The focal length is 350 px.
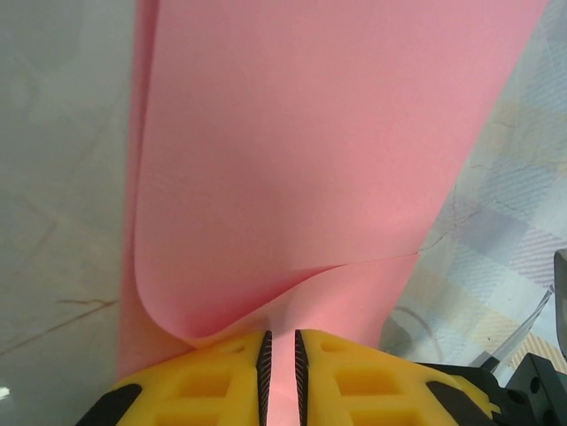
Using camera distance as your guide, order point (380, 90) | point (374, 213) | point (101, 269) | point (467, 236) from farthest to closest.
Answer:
point (467, 236) > point (374, 213) > point (380, 90) > point (101, 269)

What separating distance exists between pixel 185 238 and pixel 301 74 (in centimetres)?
3.6

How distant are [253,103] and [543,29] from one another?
0.385 ft

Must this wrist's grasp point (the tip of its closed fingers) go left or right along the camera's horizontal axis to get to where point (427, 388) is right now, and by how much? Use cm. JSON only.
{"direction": "right", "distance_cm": 2.5}

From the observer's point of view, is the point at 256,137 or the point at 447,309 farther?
the point at 447,309

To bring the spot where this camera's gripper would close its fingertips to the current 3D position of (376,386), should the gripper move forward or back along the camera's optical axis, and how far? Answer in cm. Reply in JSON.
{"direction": "back", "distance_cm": 2.3}

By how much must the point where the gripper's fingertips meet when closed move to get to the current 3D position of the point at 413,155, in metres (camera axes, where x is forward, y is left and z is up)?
(0.005, -0.037, 0.052)

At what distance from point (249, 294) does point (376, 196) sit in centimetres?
4.4

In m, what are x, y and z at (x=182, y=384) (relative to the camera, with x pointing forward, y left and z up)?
(0.067, 0.019, -0.033)

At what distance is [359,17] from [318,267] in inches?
2.30

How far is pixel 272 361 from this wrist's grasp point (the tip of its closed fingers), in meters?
0.01

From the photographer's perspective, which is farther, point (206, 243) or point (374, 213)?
point (374, 213)

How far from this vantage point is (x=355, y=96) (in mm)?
74

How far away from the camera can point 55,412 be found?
0.204 ft

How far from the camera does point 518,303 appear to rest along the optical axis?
37.4 centimetres

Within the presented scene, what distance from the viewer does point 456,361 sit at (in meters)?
0.29

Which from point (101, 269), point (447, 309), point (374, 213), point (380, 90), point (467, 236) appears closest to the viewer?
point (101, 269)

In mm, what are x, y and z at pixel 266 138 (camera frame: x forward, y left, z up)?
(64, 2, 14)

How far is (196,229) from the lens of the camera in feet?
0.21

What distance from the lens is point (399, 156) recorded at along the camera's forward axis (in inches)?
3.70

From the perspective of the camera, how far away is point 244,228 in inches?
2.77

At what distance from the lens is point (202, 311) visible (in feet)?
0.24

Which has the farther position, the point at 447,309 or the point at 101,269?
the point at 447,309

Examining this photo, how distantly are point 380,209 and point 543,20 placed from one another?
0.09m

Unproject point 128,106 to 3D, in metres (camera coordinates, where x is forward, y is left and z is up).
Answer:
(0.047, 0.021, 0.015)

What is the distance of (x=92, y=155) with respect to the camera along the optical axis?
1.87 inches
